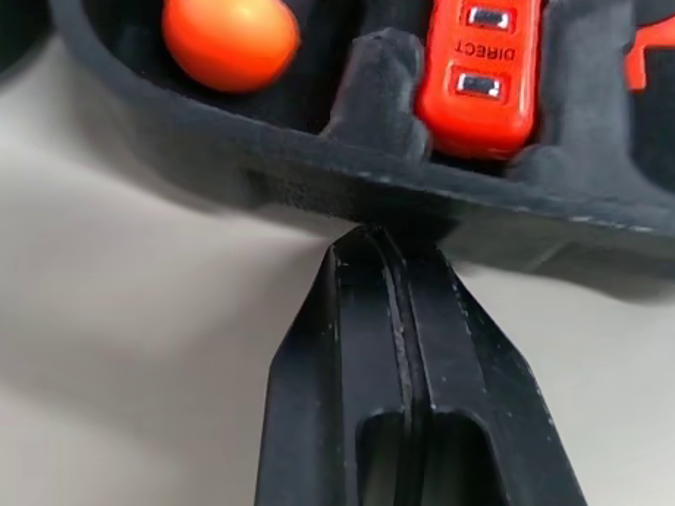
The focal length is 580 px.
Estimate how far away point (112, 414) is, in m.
0.088
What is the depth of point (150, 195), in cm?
10.3
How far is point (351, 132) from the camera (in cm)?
8.7
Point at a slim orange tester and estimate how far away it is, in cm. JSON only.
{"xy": [474, 104], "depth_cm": 9.4}
